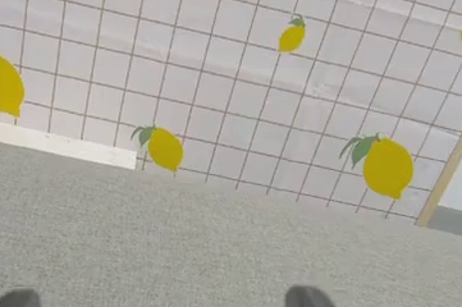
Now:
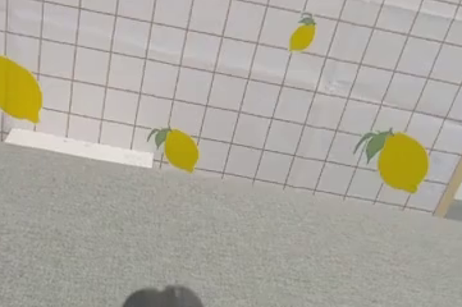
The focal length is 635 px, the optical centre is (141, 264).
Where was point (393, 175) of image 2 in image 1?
[378, 181]
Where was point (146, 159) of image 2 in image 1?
[130, 158]
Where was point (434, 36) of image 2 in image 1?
[423, 42]
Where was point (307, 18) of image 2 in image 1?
[297, 19]
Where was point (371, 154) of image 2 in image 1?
[357, 158]
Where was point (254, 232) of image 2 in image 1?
[246, 242]
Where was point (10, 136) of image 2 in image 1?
out of view
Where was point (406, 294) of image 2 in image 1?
out of view
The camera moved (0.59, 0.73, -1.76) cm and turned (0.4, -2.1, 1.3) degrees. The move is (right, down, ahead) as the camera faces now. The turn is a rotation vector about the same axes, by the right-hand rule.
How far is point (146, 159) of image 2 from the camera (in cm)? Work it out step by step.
Same point in image 1: (130, 158)
Lens distortion: small
With the camera's turn undone = (130, 158) rotated by (-0.4, 2.1, -1.3) degrees = (151, 163)
Disparity in x = 151 − 146 = 5 px, too small to triangulate
Depth ≈ 87.7 cm
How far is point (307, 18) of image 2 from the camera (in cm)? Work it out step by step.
Same point in image 1: (297, 19)
Lens distortion: small
With the camera's turn undone = (297, 19) rotated by (-0.4, 2.1, -1.3) degrees = (316, 18)
Disparity in x = 316 − 307 = 9 px, too small to triangulate
Depth ≈ 77.4 cm
